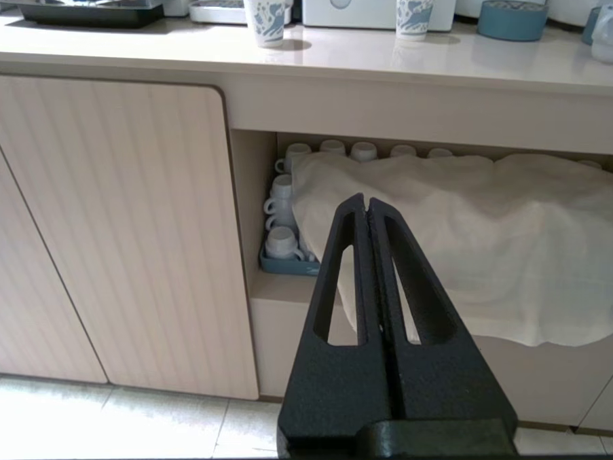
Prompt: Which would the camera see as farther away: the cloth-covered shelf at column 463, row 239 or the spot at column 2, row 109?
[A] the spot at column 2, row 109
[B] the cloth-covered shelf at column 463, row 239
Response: [B] the cloth-covered shelf at column 463, row 239

